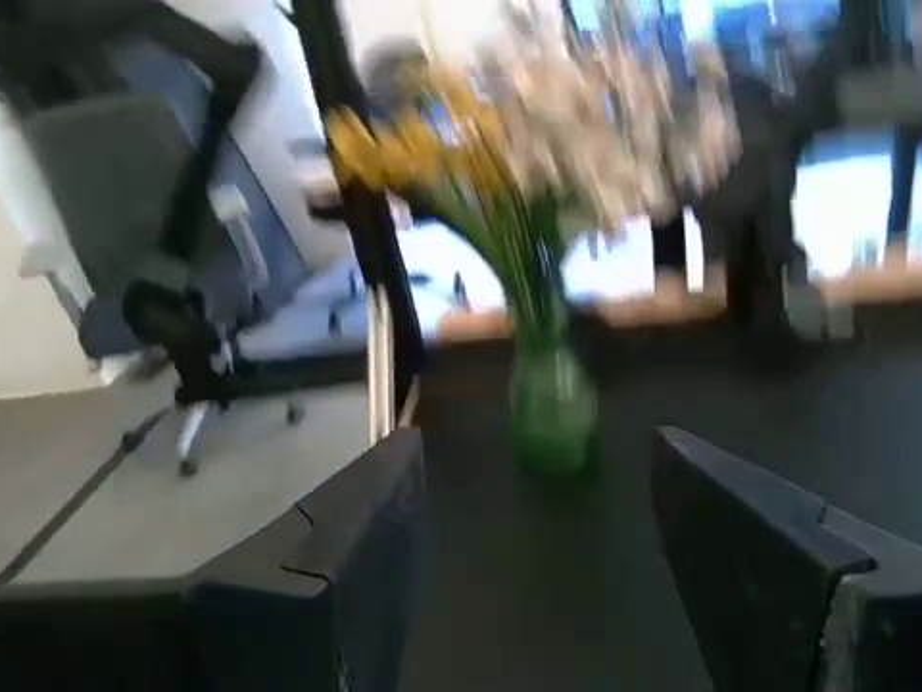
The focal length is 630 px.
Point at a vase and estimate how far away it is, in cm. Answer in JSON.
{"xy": [552, 393], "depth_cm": 47.9}
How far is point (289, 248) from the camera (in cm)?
328.7
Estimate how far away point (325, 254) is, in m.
3.376
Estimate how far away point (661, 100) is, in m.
0.353
